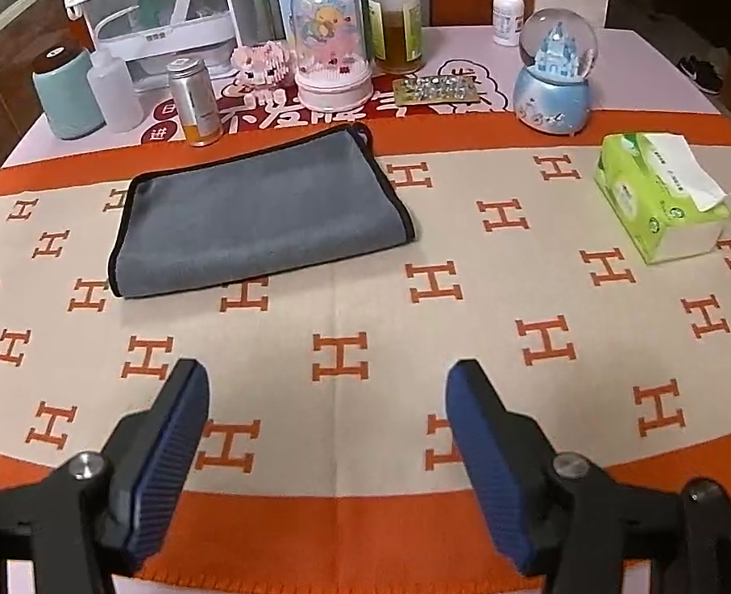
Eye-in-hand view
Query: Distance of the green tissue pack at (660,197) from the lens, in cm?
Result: Maybe 40.6 centimetres.
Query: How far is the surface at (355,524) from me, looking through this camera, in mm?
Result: The surface at (355,524) sits about 324 millimetres away.
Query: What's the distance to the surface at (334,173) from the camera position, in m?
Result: Roughly 0.524 metres.
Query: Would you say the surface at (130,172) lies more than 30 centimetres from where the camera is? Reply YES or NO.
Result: YES
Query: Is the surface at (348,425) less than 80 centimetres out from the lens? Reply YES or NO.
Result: YES
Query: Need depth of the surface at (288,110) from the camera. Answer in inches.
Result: Maybe 24.9 inches.
